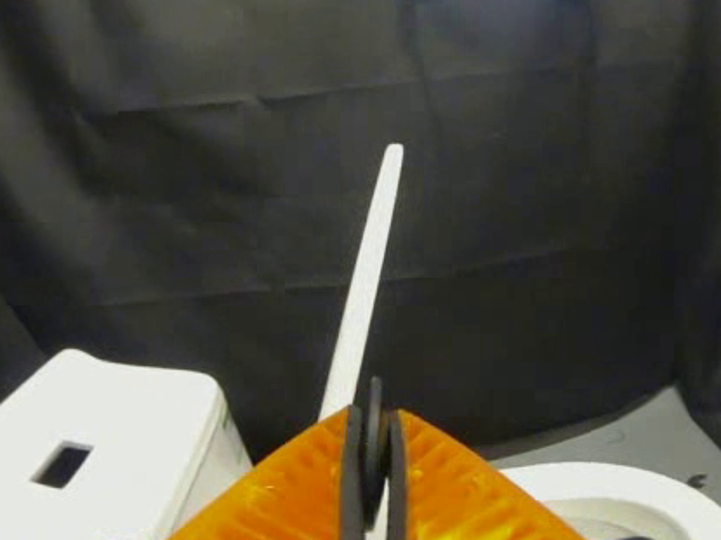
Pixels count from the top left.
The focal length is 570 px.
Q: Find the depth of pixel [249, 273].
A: 104.5 cm.
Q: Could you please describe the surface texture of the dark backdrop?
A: It has visible creases and wrinkles running across it.
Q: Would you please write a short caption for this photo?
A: Orange gripper fingers near white objects
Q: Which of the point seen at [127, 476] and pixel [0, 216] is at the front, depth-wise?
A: The point seen at [127, 476].
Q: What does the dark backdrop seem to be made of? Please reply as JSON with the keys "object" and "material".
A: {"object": "dark backdrop", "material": "fabric"}
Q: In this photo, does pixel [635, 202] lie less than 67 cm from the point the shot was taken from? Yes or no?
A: No.
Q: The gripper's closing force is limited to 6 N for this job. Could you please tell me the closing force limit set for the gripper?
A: 6 N
